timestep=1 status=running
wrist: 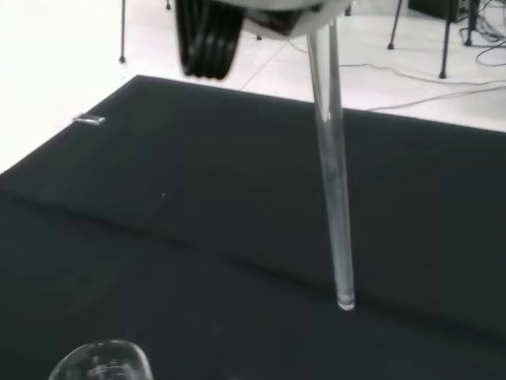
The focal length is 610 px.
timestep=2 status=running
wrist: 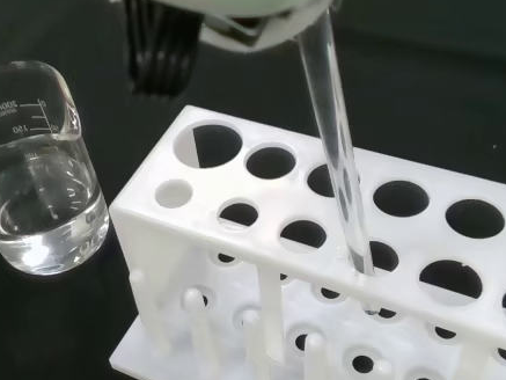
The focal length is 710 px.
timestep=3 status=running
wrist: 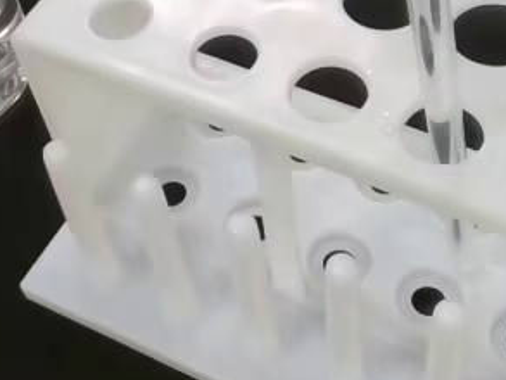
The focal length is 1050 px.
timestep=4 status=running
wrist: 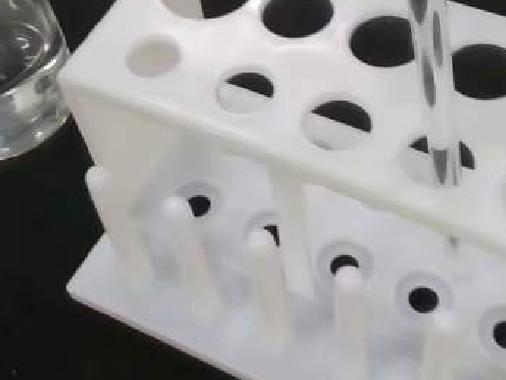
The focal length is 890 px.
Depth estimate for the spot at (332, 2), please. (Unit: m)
0.26
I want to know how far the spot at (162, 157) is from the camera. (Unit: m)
0.31
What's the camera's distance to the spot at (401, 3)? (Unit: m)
0.26
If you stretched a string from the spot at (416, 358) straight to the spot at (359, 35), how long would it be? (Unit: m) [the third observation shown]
0.10
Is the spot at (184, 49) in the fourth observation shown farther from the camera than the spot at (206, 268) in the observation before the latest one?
nope
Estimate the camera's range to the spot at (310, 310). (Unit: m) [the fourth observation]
0.30
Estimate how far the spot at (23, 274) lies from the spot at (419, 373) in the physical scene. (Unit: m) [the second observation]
0.22
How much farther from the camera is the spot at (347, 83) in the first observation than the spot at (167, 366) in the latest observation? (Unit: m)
2.35
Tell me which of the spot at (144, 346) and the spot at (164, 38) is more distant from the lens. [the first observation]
spot at (164, 38)
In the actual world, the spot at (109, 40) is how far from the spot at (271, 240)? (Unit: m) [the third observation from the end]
0.31
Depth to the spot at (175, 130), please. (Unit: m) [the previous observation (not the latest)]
0.34
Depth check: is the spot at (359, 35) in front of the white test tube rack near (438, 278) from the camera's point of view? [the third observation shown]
yep
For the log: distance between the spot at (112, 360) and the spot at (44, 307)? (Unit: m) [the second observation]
0.06
